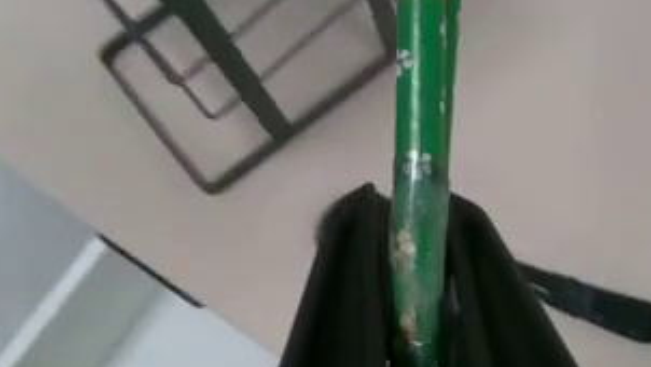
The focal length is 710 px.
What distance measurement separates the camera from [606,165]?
13.26 inches

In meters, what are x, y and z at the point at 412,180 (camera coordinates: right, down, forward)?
(0.013, 0.000, 0.102)

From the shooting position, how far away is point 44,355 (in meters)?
0.693

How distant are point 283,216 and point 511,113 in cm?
12.8

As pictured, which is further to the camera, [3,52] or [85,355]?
[85,355]

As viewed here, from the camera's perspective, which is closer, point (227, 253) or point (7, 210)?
point (227, 253)

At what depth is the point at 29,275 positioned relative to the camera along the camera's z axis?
3.943 feet

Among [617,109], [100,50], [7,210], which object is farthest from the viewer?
[7,210]

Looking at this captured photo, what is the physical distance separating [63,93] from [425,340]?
14.12 inches

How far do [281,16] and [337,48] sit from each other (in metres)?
0.040

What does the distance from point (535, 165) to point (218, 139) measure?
0.163 meters

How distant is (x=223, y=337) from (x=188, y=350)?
4.1 centimetres

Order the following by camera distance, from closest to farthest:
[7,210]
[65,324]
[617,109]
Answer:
[617,109], [65,324], [7,210]

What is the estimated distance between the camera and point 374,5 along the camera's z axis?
1.134 ft

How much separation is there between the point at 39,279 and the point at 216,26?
103.8 cm

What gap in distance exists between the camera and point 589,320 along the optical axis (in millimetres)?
304

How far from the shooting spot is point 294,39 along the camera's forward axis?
1.286 ft

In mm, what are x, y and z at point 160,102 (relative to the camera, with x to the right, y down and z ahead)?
(-90, -43, 392)

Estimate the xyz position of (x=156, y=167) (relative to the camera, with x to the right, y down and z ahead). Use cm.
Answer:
(-9.0, -0.8, 37.8)

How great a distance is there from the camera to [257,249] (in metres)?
0.348

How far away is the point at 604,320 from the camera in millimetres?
299

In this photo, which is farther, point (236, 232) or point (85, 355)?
point (85, 355)

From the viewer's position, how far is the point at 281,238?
13.72 inches
